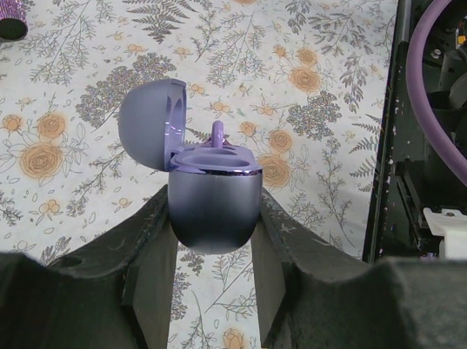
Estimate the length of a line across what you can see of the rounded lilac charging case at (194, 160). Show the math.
Real size ≈ 5.3 cm
Edge pixels: (148, 82), (243, 244)
Size in pixels = √((243 - 148)² + (244 - 82)²) = 188 px
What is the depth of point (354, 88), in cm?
49.3
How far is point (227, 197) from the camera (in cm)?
9.9
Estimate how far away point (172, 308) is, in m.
0.32
